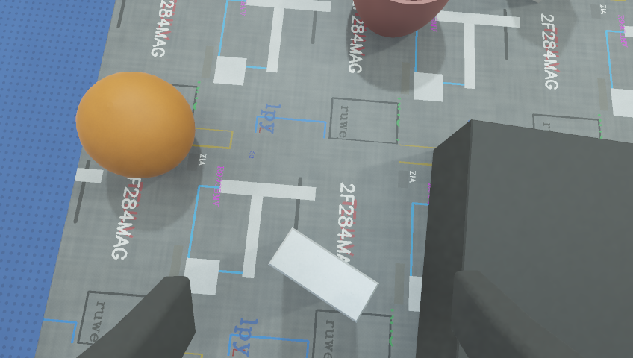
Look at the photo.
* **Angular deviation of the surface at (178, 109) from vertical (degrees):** 25°
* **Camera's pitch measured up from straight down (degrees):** 12°
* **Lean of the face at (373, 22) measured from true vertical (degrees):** 14°
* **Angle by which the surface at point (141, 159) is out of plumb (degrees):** 28°
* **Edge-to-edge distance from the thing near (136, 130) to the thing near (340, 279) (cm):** 8.8 centimetres
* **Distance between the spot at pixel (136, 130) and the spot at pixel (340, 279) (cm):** 13.6 centimetres
